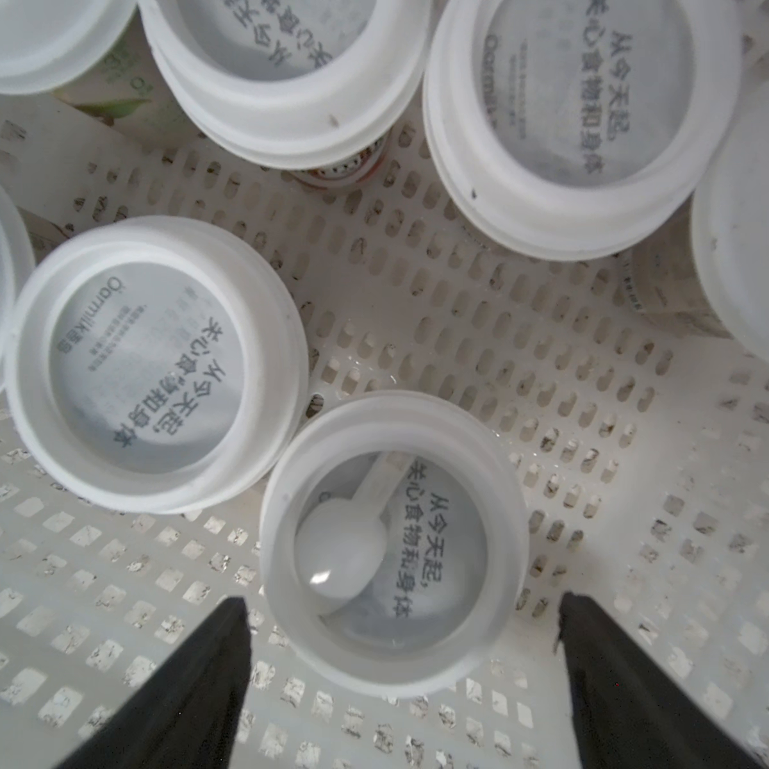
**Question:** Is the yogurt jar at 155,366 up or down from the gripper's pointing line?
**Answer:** up

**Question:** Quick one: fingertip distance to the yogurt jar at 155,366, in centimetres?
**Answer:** 8.4 cm

